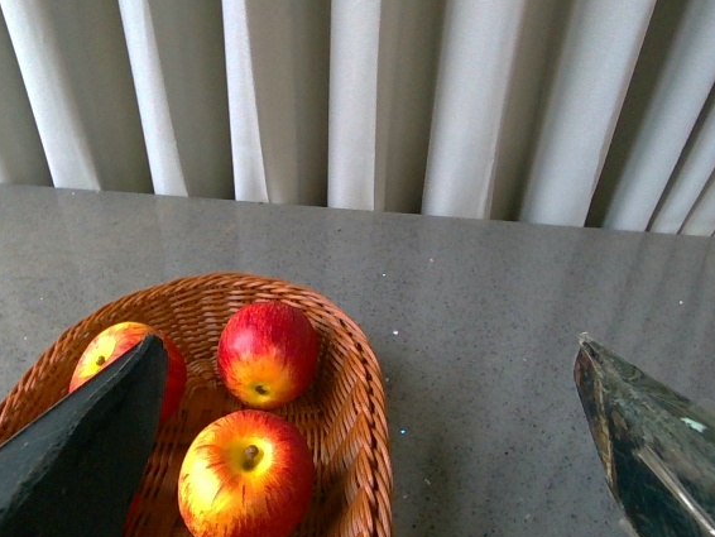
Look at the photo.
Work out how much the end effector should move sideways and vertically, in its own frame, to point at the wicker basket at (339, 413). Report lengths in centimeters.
right: 0.5; down: 19.9
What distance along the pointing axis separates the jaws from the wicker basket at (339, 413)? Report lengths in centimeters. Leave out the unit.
16.1
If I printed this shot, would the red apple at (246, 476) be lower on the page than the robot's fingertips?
yes
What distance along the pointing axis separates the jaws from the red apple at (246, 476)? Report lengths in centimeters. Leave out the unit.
8.3
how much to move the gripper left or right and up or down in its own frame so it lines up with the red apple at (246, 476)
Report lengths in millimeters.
left: 45; down: 156
